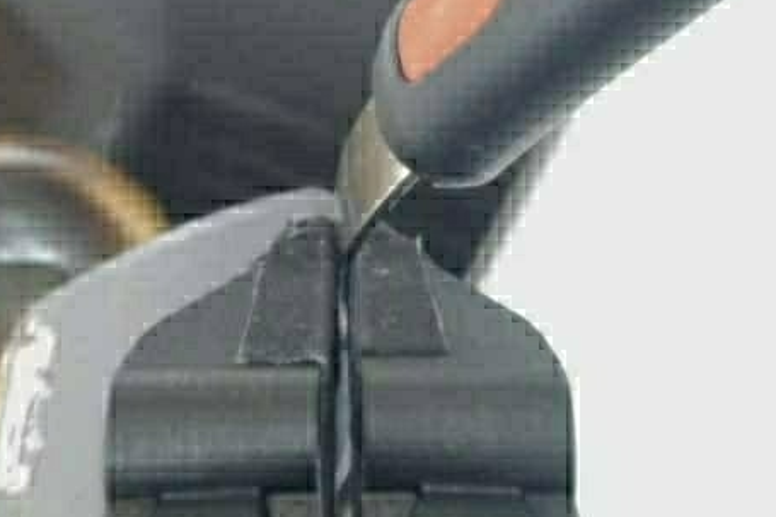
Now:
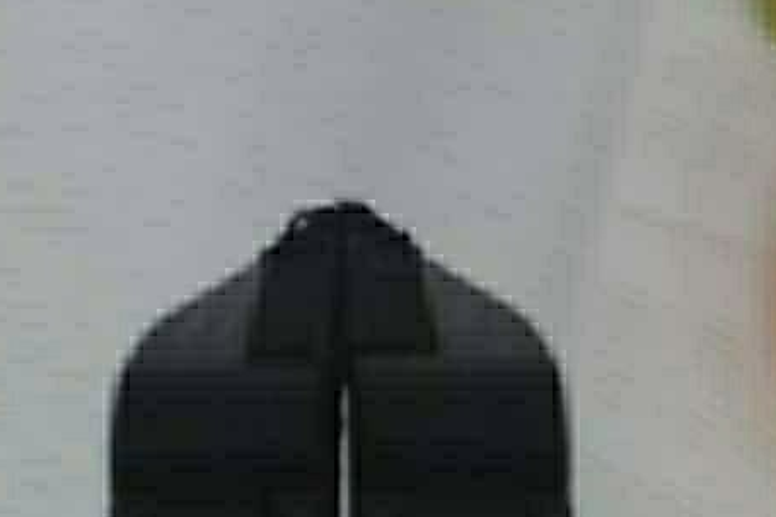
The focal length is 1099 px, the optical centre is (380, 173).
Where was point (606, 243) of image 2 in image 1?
out of view
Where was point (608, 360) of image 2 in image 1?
out of view
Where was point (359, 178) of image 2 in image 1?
out of view
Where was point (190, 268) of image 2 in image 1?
out of view
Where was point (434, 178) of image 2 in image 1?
out of view
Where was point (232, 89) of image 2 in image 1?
out of view
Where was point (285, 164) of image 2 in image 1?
out of view
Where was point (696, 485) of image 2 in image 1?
out of view
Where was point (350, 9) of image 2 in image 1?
out of view
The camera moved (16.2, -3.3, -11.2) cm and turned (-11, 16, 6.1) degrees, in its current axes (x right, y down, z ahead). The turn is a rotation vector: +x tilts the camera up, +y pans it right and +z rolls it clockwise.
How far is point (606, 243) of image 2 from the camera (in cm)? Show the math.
Same point in image 1: out of view, so can't triangulate
Depth by eye ≈ 41.6 cm
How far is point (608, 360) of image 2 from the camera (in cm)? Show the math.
Same point in image 1: out of view, so can't triangulate
Depth by eye ≈ 40.7 cm
